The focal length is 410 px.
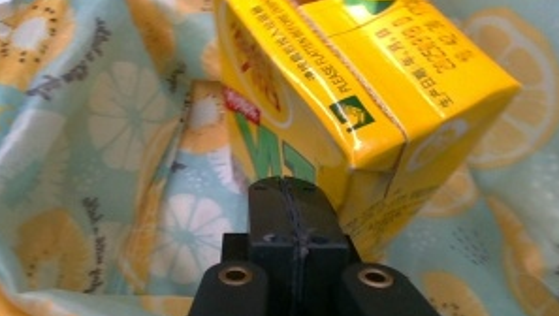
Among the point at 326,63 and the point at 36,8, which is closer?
the point at 326,63

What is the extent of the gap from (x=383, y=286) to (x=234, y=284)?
0.080 feet

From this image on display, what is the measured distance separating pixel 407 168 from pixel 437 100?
17 mm

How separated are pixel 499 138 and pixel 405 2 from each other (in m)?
0.063

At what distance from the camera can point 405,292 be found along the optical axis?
67 mm

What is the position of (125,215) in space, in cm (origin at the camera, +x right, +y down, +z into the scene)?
(-6.3, 2.3, 16.1)

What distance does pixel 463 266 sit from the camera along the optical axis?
0.169 m

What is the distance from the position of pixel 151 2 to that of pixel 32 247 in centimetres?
10.6

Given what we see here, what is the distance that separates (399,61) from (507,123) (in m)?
0.057

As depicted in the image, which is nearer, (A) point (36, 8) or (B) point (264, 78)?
(B) point (264, 78)

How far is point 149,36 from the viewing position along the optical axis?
0.181 metres

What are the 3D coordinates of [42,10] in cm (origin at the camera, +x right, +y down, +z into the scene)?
(-8.3, -5.2, 13.7)

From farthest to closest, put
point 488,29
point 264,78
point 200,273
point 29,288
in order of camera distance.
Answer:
point 200,273 > point 488,29 > point 264,78 > point 29,288

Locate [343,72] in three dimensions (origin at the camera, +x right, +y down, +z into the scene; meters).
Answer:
(0.014, -0.019, 0.096)

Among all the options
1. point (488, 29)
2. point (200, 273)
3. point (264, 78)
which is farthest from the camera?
point (200, 273)

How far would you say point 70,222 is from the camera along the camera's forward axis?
13.4 cm

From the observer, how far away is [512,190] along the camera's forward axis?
133 millimetres

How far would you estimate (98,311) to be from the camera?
0.222ft

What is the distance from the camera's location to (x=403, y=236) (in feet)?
0.575

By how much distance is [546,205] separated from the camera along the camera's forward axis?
12.5cm

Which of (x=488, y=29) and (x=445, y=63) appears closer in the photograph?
(x=445, y=63)

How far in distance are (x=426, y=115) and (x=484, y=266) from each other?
107 mm

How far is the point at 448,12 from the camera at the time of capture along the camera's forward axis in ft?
0.493
